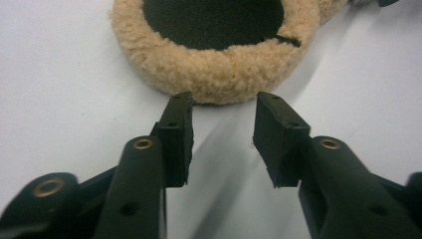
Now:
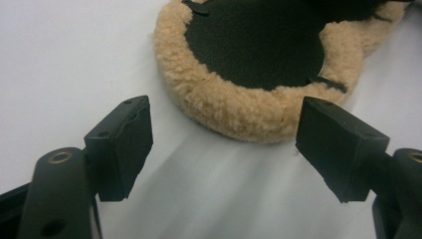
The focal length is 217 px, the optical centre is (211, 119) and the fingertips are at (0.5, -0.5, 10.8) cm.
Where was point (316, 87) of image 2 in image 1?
[267, 43]
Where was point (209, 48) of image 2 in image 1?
[165, 18]
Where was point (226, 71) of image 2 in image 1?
[180, 37]
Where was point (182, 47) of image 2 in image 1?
[136, 18]
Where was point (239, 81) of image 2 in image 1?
[192, 44]
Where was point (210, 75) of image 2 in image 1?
[163, 41]
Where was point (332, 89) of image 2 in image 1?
[284, 43]
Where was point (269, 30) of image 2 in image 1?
out of view
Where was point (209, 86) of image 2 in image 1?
[161, 50]
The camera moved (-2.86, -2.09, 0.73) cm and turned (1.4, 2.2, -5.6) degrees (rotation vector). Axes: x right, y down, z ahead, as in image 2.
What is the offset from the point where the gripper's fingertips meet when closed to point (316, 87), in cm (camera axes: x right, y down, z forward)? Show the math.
In image 1: (267, 43)
Lens distortion: small
Without the rotation = (267, 43) rotated by (-1.4, -2.2, 5.6) degrees = (265, 55)
Parallax in x = 265 - 316 = -51 px
Pixels from centre = 265 - 211 = 54 px
Depth = (focal length * move right - pixels from centre * move ahead) / parallax = (217 * (-2.86) - 54 * 0.73) / (-51) = (-620.62 - 39.42) / (-51) = -660.04 / (-51) = 12.9 cm
Right of the camera = (x - centre x) * depth / focal length = (316 - 211) * 12.9 / 217 = 6.2 cm
Down from the camera = (y - centre y) * depth / focal length = (87 - 119) * 12.9 / 217 = -1.9 cm
From the fingertips = (right, down, depth) - fingertips = (6.2, -1.9, 12.9) - (0.5, -0.5, 10.8) = (5.7, -1.4, 2.1) cm
If I closed now, would that point be between the fingertips? no
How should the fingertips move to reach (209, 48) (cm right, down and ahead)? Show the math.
In image 1: (165, 18)
Lens distortion: small
Without the rotation = (165, 18) rotated by (-1.4, -2.2, 5.6) degrees = (167, 19)
Parallax in x = 167 - 209 = -42 px
Pixels from centre = 167 - 211 = -44 px
Depth = (focal length * move right - pixels from centre * move ahead) / parallax = (217 * (-2.86) - (-44) * 0.73) / (-42) = (-620.62 - (-32.12)) / (-42) = -588.5 / (-42) = 14.0 cm
Right of the camera = (x - centre x) * depth / focal length = (209 - 211) * 14.0 / 217 = -0.1 cm
Down from the camera = (y - centre y) * depth / focal length = (48 - 119) * 14.0 / 217 = -4.6 cm
From the fingertips = (right, down, depth) - fingertips = (-0.1, -4.6, 14.0) - (0.5, -0.5, 10.8) = (-0.6, -4.1, 3.2) cm
If I closed now, would that point be between the fingertips? no
